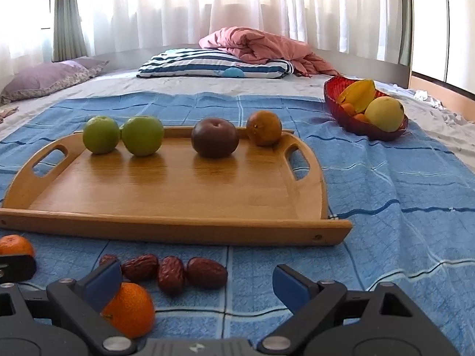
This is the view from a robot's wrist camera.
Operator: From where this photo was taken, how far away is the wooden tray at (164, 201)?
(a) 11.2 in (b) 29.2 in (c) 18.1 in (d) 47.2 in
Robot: (a) 11.2 in
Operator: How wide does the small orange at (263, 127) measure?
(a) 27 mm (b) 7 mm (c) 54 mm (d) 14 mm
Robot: (c) 54 mm
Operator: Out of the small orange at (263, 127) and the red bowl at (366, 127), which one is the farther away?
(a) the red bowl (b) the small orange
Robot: (a) the red bowl
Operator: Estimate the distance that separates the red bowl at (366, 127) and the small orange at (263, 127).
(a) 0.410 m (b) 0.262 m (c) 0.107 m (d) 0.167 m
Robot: (b) 0.262 m
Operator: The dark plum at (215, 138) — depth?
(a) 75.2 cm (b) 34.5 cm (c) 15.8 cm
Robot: (b) 34.5 cm
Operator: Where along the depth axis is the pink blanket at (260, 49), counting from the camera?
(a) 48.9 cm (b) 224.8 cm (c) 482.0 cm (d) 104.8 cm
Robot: (d) 104.8 cm
